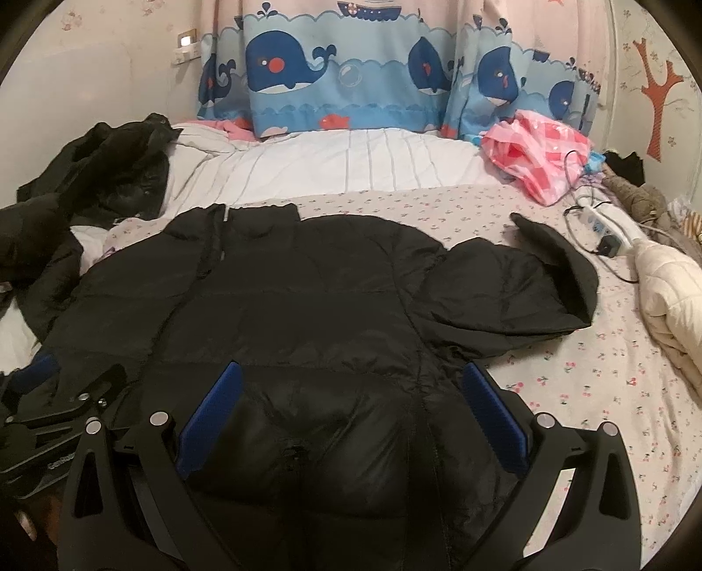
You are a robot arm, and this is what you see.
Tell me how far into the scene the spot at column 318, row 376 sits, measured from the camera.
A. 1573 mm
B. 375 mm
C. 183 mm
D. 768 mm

C. 183 mm

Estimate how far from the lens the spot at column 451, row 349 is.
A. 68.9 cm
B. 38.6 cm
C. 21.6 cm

C. 21.6 cm

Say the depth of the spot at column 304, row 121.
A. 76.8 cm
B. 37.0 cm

A. 76.8 cm

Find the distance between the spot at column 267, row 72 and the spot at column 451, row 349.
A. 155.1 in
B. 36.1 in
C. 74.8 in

B. 36.1 in

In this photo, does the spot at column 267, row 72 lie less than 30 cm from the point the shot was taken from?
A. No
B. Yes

A. No

